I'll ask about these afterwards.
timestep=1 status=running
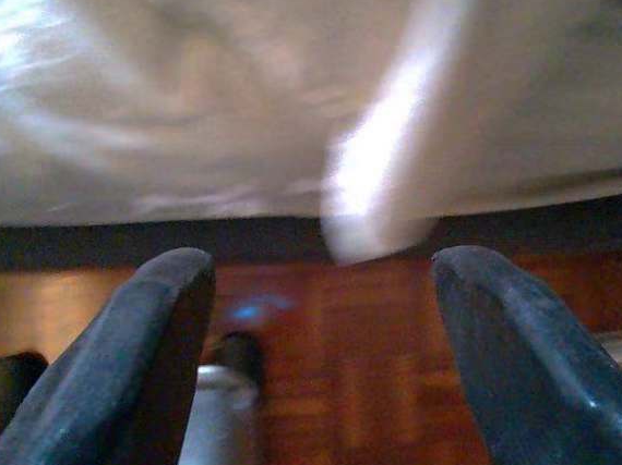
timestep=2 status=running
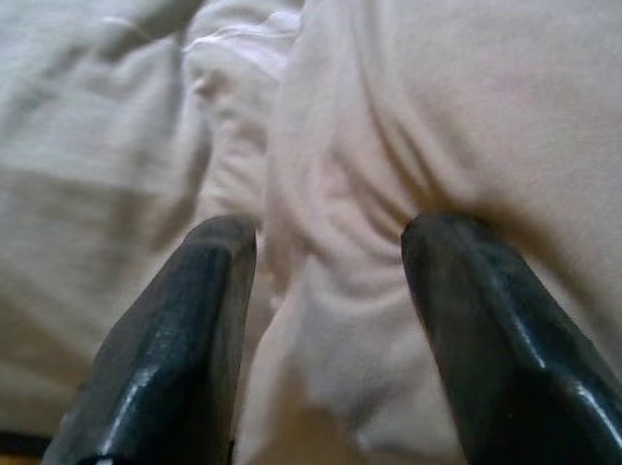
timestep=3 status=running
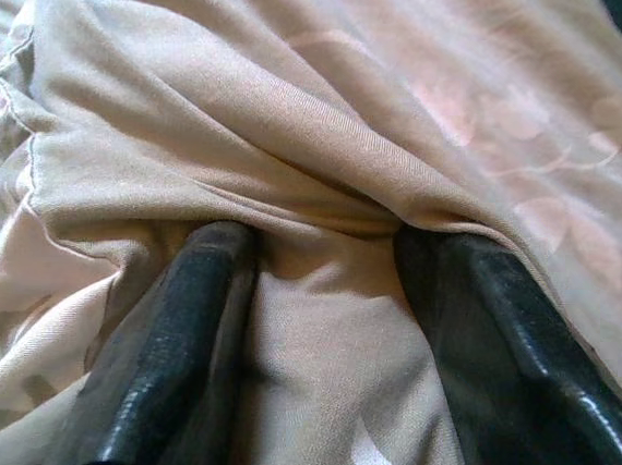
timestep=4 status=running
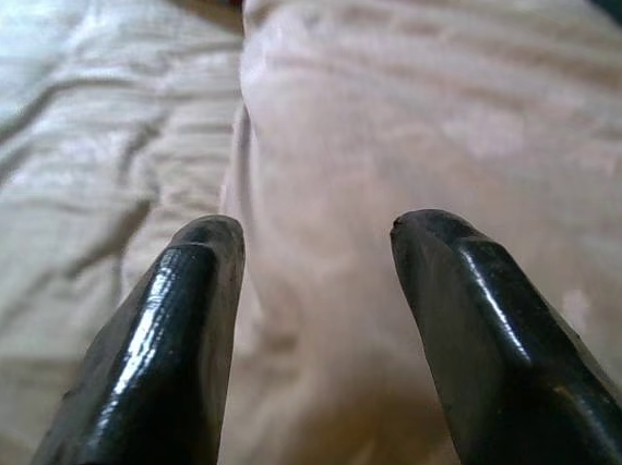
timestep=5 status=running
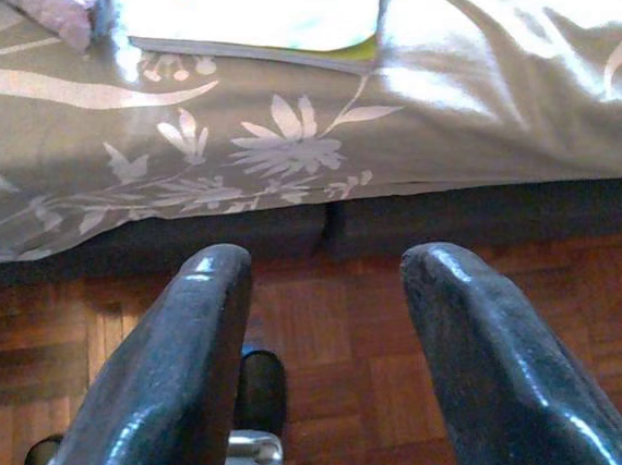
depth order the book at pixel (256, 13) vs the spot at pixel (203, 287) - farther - The book at pixel (256, 13)
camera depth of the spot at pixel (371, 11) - 26.5 cm
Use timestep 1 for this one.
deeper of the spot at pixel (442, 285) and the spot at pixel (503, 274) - The spot at pixel (442, 285)
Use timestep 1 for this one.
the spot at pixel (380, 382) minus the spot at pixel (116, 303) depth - 62.5 cm
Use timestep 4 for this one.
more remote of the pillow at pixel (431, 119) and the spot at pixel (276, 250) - The pillow at pixel (431, 119)
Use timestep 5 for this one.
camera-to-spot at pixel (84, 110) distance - 27.4 cm
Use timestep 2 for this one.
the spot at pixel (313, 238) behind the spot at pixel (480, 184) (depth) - 3.7 cm
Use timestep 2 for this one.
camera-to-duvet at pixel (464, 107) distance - 9.3 cm
